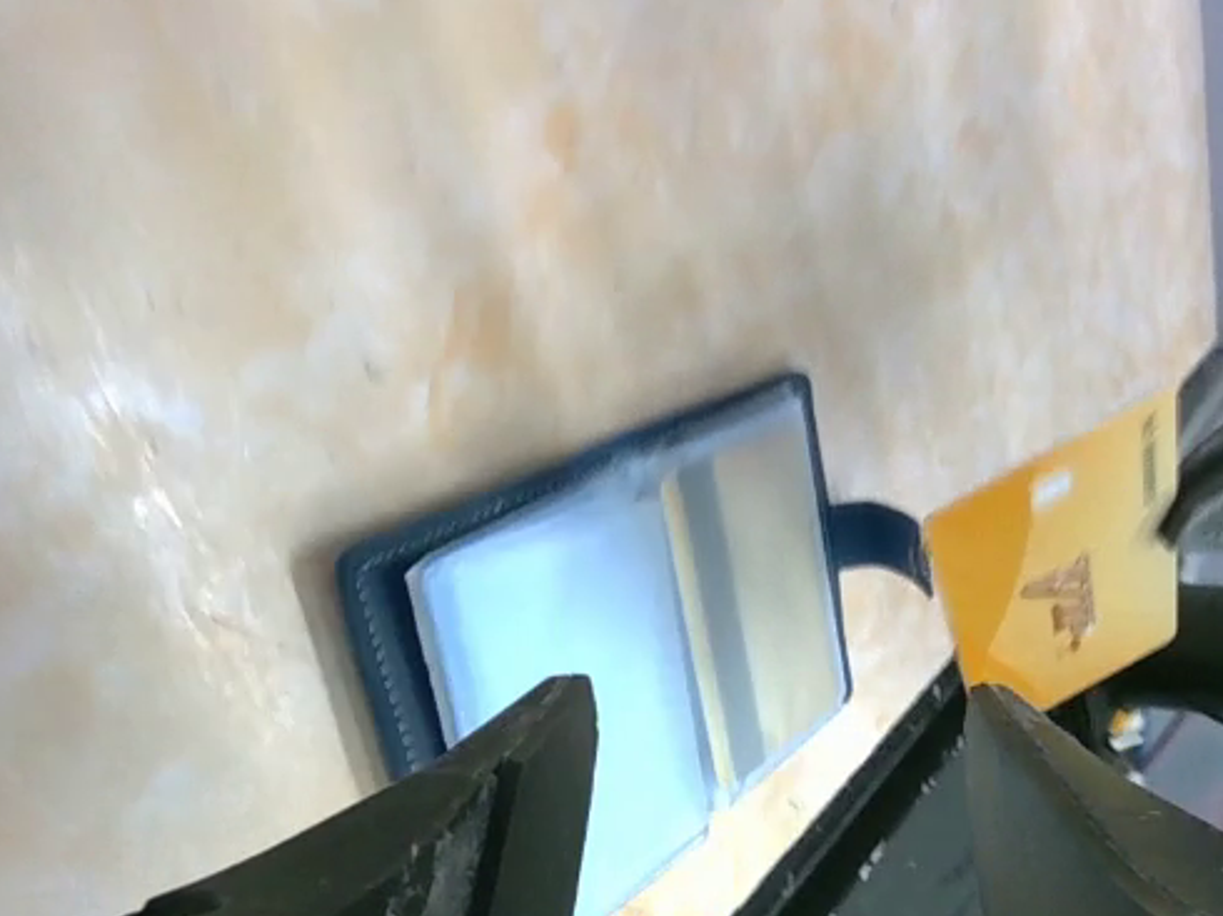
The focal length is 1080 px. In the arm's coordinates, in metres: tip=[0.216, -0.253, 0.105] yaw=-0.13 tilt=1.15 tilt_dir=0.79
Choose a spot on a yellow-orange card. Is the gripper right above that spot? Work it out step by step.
Yellow-orange card: at (1052, 560)
Where the gripper would land: (398, 659)
Gap right in the picture ≈ 0.087 m
Gap up in the picture ≈ 0.018 m
Picture right, in the arm's axes = (cos(yaw), sin(yaw)) = (cos(-0.13), sin(-0.13)) = (0.992, -0.130)
Picture up, in the arm's axes = (-sin(yaw), cos(yaw)) = (0.130, 0.992)
Move = gap right · picture right + gap up · picture up = 0.087 · (0.992, -0.130) + 0.018 · (0.130, 0.992) = (0.089, 0.007) m
New position = tip + move = (0.216, -0.253) + (0.089, 0.007) = (0.305, -0.246) m
Length of the move = √(0.089² + 0.007²) = 0.089 m
Lined up (within 0.02 m)? 0.089 ≥ 0.02, so no
